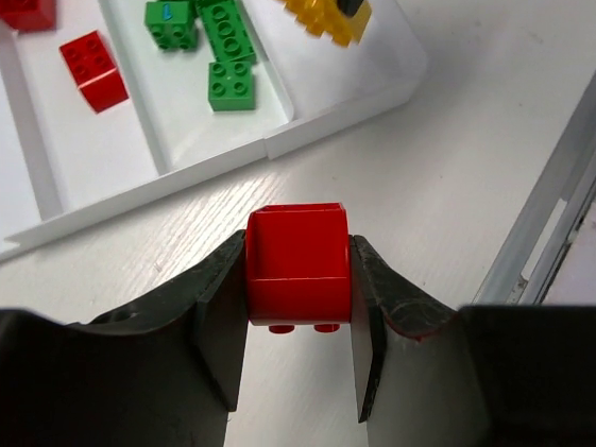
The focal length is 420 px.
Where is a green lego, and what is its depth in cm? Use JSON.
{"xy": [231, 78], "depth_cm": 31.1}
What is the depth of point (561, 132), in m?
0.339
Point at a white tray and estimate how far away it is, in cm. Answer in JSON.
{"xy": [67, 168], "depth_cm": 31.0}
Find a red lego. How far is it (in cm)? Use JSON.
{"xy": [91, 65], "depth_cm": 31.0}
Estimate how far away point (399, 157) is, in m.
0.327
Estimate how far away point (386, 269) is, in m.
0.106
